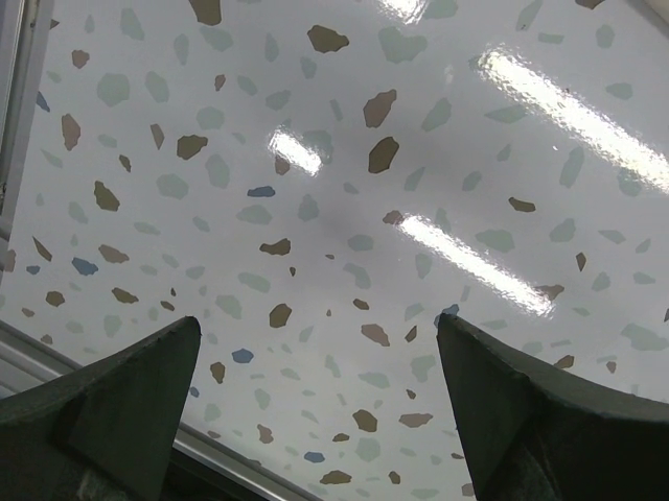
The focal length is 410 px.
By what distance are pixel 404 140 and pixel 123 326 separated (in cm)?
23.0

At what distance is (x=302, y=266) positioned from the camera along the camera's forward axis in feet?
0.796

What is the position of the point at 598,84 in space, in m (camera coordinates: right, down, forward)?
(0.115, -0.076, 0.179)

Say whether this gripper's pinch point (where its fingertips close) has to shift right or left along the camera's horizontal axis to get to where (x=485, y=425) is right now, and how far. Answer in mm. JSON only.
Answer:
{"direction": "right", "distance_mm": 45}

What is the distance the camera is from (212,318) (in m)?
0.270

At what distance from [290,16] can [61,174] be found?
0.555ft

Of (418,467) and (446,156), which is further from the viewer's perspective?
(418,467)

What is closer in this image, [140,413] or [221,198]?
[140,413]

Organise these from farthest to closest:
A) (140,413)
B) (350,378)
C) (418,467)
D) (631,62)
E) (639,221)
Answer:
(418,467), (350,378), (639,221), (631,62), (140,413)

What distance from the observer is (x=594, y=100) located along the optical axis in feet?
0.598

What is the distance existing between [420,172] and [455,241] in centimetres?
4.2

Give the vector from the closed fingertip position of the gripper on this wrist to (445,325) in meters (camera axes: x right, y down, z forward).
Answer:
(0.044, 0.000, -0.008)

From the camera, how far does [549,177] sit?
19.9cm

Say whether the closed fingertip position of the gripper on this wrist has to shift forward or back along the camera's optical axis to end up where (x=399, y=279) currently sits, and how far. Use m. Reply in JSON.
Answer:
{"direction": "forward", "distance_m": 0.087}

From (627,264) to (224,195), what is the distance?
0.220 m

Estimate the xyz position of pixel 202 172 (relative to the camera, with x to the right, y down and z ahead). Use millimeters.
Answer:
(-78, -46, 229)

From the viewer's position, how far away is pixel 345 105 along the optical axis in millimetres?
202

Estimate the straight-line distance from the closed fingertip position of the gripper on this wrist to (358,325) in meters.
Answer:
0.108

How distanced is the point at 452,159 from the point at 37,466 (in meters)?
0.191

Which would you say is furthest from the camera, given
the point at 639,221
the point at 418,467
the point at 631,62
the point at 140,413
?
the point at 418,467

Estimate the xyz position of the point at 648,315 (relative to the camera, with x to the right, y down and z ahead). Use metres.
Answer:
(0.166, 0.033, 0.218)

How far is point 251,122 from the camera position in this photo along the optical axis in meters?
0.213

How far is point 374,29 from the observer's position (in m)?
0.186

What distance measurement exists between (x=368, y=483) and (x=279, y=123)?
267 mm

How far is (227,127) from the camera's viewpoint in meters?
0.216

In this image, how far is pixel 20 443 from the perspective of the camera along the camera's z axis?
0.208 feet

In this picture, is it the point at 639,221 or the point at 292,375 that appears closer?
the point at 639,221
